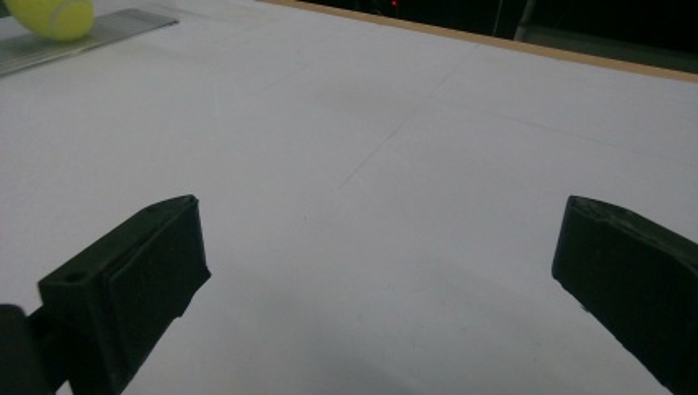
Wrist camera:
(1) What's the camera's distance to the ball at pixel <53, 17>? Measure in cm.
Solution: Depth: 32.7 cm.
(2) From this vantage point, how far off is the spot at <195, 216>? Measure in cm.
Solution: 8.2 cm from the camera.
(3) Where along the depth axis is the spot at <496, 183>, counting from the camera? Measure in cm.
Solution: 20.8 cm, roughly.
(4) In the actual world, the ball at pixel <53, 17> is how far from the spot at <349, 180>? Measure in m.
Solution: It's about 0.335 m.
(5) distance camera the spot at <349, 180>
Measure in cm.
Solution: I'd say 20.8 cm.
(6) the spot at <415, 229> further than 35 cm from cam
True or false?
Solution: false
